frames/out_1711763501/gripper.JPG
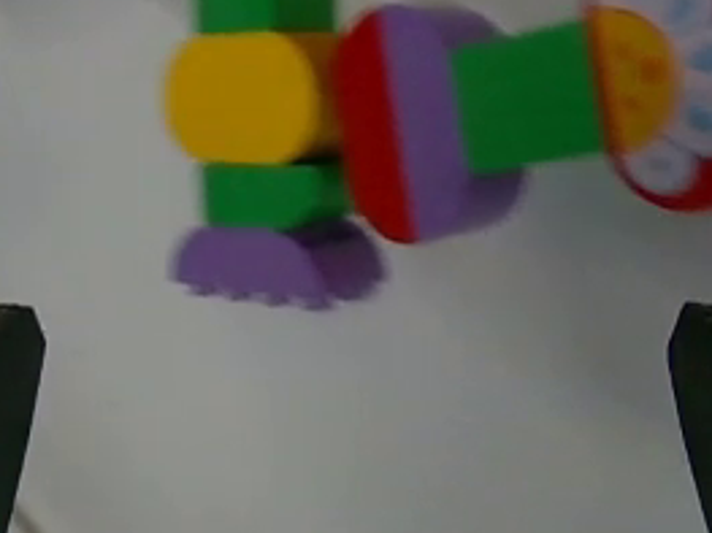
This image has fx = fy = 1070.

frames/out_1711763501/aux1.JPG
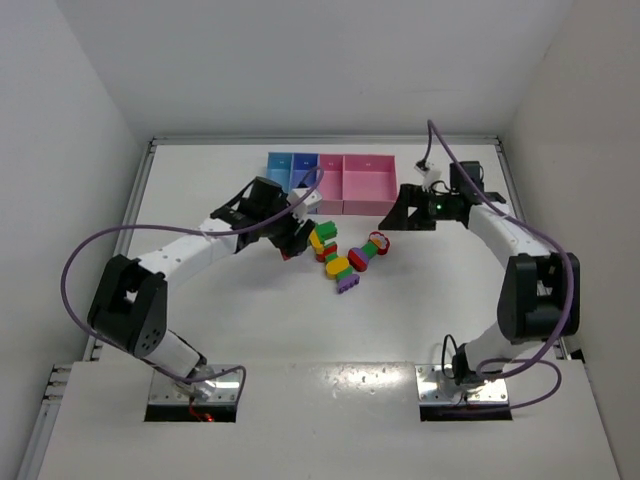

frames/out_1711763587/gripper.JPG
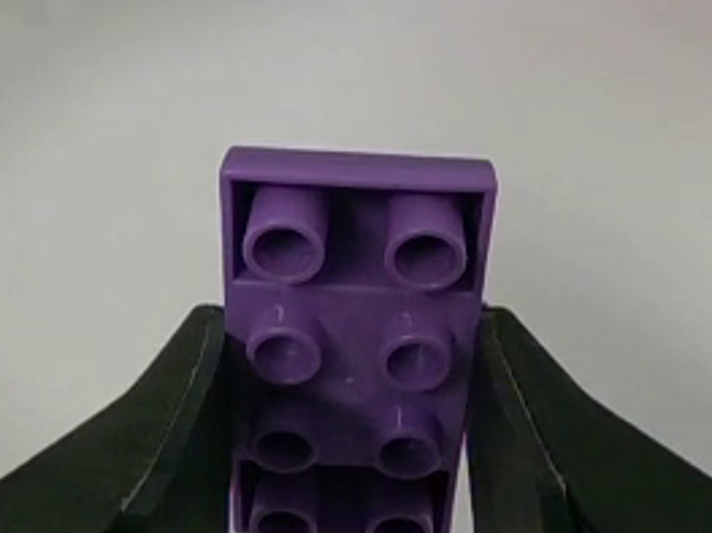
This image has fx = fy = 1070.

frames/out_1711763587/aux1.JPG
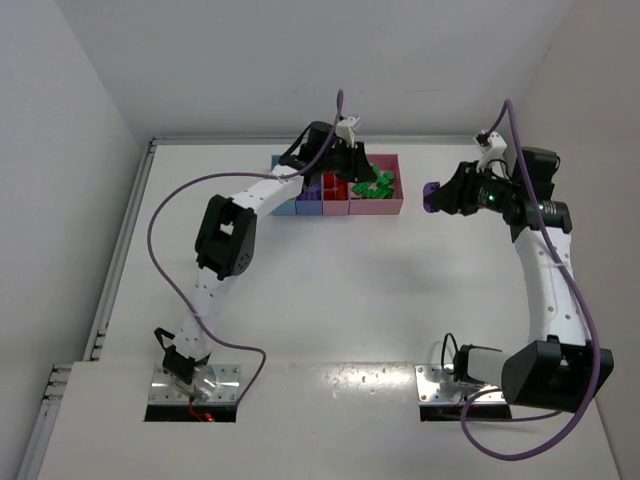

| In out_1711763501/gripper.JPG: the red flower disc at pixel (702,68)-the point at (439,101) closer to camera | the red flower disc at pixel (702,68) |
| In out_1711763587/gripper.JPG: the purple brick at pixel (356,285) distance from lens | 5.0 inches |
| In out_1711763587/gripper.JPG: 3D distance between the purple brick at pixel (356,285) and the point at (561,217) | 12.3 inches |
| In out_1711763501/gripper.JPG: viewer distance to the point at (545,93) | 9.7 inches |
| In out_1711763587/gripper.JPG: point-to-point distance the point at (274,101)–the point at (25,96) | 6.5 inches |
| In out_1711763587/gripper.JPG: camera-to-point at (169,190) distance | 20.7 inches |
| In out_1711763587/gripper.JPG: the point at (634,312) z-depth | 16.1 inches |
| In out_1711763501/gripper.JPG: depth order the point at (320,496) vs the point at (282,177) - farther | the point at (320,496) |
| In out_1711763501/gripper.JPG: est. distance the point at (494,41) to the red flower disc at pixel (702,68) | 2.1 inches |
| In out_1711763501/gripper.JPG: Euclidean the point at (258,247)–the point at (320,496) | 3.6 inches |
